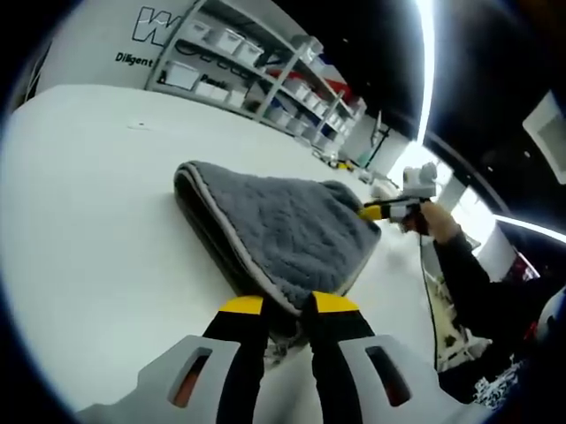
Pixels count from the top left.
Along the viewing direction, how far away is point [276, 117]? Answer in cm. Number only. 287.7
In terms of depth, which comes first from the camera: point [304, 77] or point [225, 252]? point [225, 252]
Distance from camera to point [310, 138]: does it exceed 200 cm? Answer yes or no. Yes.
From where the camera stands, is point [411, 302] or point [186, 283] closer? point [186, 283]
Is point [371, 269] out past 20 cm from the camera? Answer yes or no. Yes.
Estimate the true distance between point [186, 283] and point [225, 252]. Answer in cm. Number only. 3.7
What's the straight distance from point [304, 77] over to point [276, 117]? Answer in cm. Number only. 105.6
